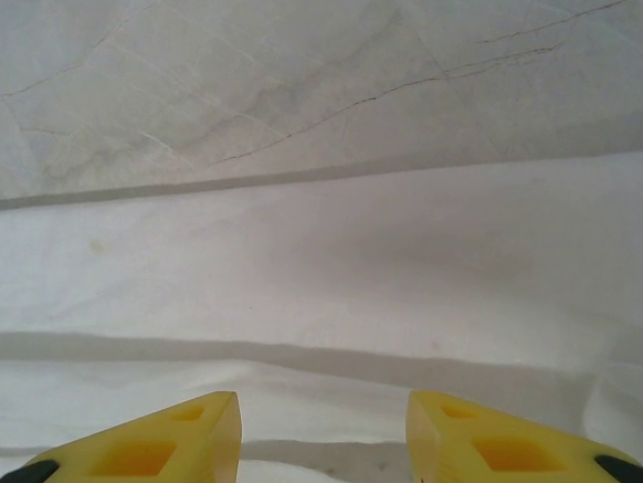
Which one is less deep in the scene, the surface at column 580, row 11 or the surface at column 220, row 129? The surface at column 580, row 11
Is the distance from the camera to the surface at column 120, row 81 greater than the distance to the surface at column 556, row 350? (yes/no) Yes
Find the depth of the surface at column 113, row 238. 171 mm
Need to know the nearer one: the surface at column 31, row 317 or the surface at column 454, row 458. The surface at column 454, row 458
